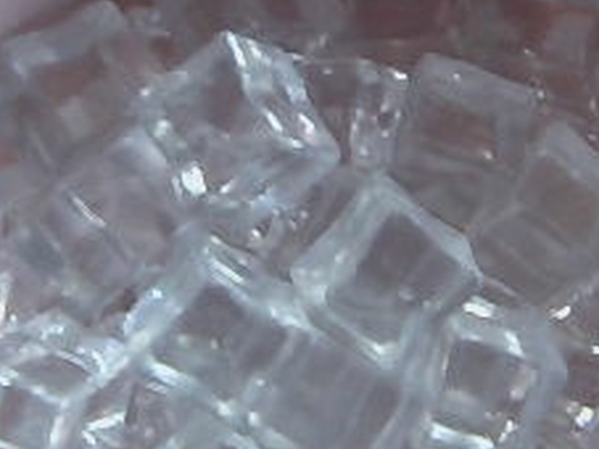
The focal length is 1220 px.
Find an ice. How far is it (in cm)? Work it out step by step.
Location: (54, 85)
Edges: (26, 34), (102, 128)
Span in pixels = √((102 - 26)² + (128 - 34)²) = 121 px
Physical span ≈ 2.0 cm
Depth = focal length × physical span / span in pixels = 1220 × 2.0 / 121 = 20.2 cm
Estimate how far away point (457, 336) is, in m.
0.21
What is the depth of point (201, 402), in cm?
20.5
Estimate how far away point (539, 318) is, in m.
0.22
